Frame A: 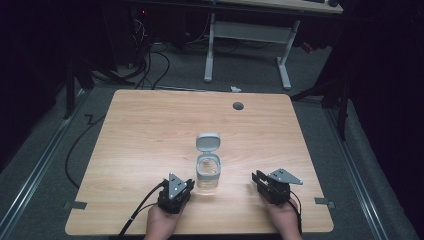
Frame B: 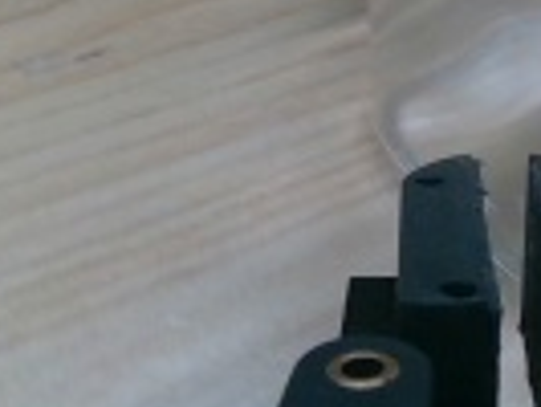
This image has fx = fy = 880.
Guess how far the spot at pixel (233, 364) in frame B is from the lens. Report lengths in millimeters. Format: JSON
{"value_mm": 141}

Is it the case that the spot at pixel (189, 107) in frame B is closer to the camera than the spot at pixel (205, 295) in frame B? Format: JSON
{"value": false}

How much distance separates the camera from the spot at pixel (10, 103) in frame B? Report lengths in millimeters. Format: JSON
{"value_mm": 182}

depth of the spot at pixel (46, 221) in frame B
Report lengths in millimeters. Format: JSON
{"value_mm": 163}

